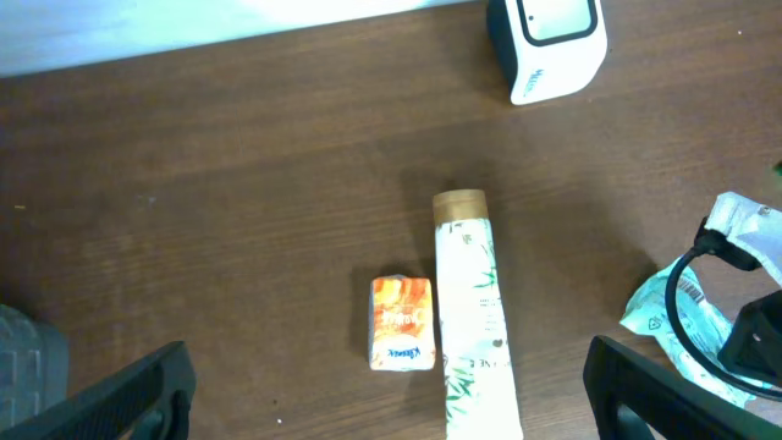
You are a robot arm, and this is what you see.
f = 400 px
Can u tell how long the small orange packet at <403, 350> is
(in millimetres) Number only.
78
Could a parallel gripper set to 42 millimeters close around the small orange packet at <403, 350>? (Y/N)
N
Estimate depth: the teal packet at <706, 324>. (in millimetres) Number only.
328
